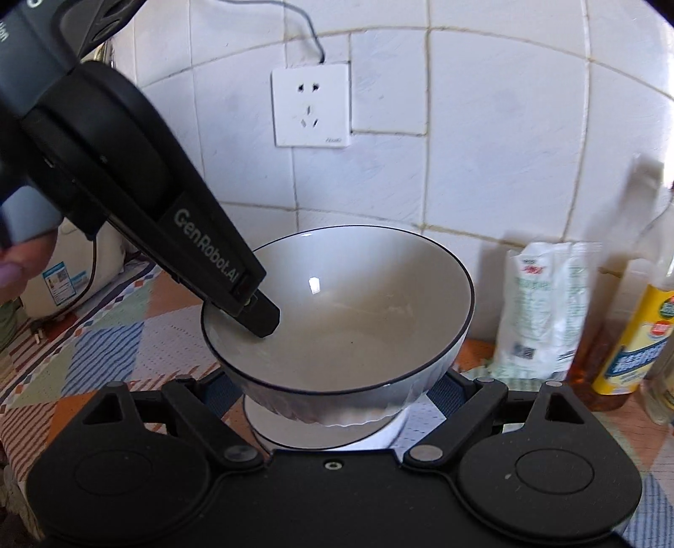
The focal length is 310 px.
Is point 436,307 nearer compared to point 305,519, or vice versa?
point 305,519

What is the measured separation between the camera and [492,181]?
254 millimetres

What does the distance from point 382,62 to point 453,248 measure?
20.0 centimetres

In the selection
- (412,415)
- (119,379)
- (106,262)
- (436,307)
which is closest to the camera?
(436,307)

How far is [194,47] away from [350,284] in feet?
1.25

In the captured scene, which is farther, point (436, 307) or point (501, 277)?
point (501, 277)

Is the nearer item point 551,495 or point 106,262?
point 551,495

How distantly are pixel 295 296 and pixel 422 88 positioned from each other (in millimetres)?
225

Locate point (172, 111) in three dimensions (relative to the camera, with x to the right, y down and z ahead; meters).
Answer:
(-0.229, -0.257, 0.349)

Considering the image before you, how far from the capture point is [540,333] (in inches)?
9.64

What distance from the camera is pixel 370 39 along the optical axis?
0.728ft

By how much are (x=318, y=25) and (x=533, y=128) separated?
0.750 ft

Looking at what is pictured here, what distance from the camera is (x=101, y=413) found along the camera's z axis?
0.06 meters

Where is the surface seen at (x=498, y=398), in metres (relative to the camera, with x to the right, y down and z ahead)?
(0.045, 0.029, 0.074)

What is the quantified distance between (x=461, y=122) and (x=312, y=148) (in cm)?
15.7

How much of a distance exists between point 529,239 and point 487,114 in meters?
0.13

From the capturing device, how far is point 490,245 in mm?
287

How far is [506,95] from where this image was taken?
0.668 ft

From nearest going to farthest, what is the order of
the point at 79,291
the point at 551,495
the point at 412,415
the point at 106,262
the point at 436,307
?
the point at 551,495, the point at 436,307, the point at 412,415, the point at 79,291, the point at 106,262

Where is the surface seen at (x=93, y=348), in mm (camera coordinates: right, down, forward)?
(-323, 76, 327)

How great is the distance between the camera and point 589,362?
0.797 feet

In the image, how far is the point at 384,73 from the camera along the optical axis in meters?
0.24

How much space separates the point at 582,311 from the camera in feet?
0.78
